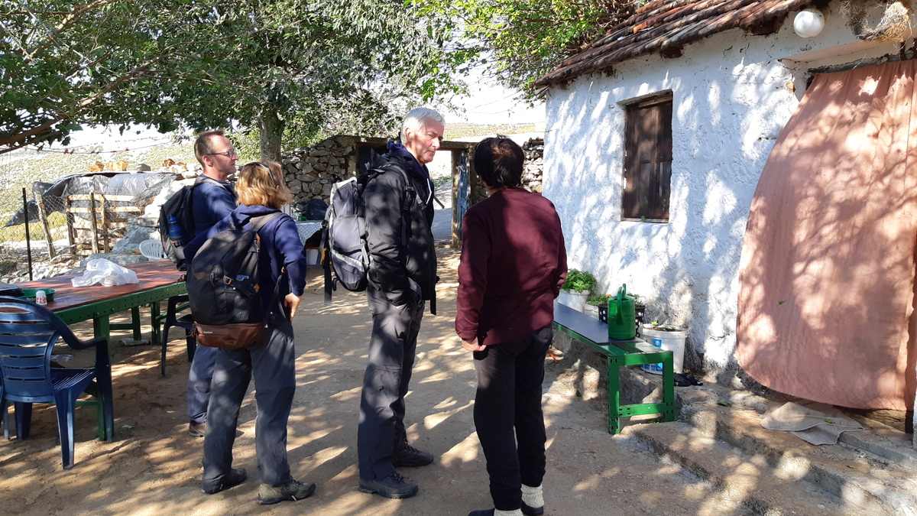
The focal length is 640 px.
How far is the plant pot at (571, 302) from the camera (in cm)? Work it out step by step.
Edge pixels: (557, 297), (586, 305)
Physical span ~ 30.2 cm
Span in pixels = sqrt((586 - 557)**2 + (305 - 297)**2) = 30 px
Distance = focal length * physical span / span in pixels = 640 * 30.2 / 30 = 644.3 cm
